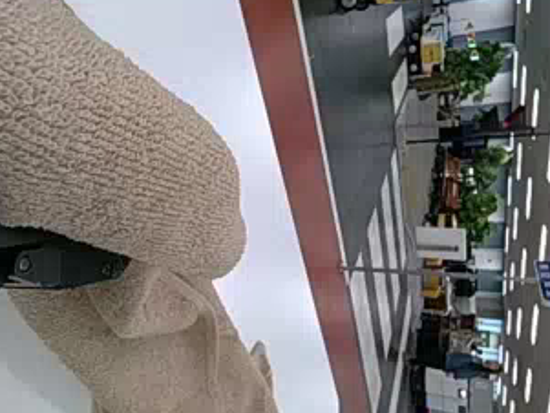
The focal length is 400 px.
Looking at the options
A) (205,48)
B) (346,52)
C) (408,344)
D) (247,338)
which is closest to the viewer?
(205,48)

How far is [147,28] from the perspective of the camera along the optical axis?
33.4 centimetres

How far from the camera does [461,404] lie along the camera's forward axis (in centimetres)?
742.0

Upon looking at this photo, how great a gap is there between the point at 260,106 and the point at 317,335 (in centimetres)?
40.1

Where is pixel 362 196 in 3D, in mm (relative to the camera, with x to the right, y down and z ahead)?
(975, -112, 4396)

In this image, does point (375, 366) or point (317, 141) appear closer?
point (317, 141)

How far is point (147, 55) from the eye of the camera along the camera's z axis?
33.5 cm

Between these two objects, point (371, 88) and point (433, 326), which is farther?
point (433, 326)

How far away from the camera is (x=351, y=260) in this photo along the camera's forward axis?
3.964 m

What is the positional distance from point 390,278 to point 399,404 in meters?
2.274

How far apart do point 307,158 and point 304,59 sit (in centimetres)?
71.5

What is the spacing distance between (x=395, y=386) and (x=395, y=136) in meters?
3.961

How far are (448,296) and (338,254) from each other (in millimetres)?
5889

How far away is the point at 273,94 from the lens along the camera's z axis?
2398 mm

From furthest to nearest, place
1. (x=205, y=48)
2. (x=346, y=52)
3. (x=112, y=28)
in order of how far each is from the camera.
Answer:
(x=346, y=52)
(x=205, y=48)
(x=112, y=28)

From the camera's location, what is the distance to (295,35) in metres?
2.731

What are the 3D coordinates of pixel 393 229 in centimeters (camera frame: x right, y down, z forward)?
(183.1, 35.2, 608.3)

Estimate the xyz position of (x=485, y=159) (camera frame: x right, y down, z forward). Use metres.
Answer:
(6.047, -1.342, 11.280)

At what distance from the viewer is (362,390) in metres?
4.408

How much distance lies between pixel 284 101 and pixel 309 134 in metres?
0.470

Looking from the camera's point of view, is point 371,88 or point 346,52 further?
point 371,88

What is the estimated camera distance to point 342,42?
3.806m

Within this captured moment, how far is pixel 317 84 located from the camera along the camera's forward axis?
313.5 centimetres
